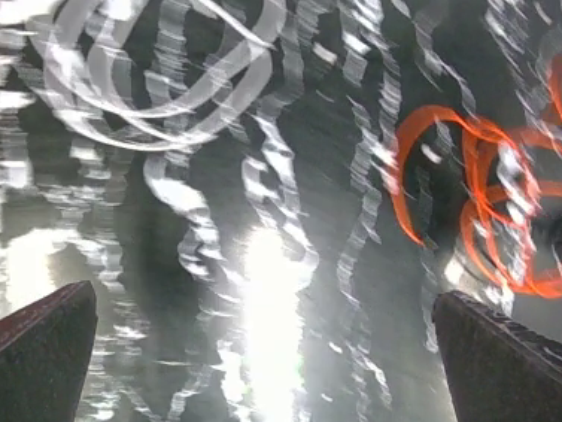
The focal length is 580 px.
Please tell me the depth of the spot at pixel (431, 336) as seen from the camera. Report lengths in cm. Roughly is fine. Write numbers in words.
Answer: thirty-six centimetres
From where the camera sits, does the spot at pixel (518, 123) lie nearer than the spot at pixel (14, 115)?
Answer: no
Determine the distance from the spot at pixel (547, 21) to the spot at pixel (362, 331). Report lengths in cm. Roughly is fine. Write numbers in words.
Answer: twenty-four centimetres
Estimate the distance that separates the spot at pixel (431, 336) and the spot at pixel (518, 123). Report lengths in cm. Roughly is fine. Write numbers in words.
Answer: fifteen centimetres
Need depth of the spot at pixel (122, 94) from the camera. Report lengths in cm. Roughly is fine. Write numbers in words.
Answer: thirty-two centimetres
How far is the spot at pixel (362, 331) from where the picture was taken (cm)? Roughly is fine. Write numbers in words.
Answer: thirty-five centimetres
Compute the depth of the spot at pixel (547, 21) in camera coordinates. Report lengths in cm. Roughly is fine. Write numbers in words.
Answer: thirty-eight centimetres
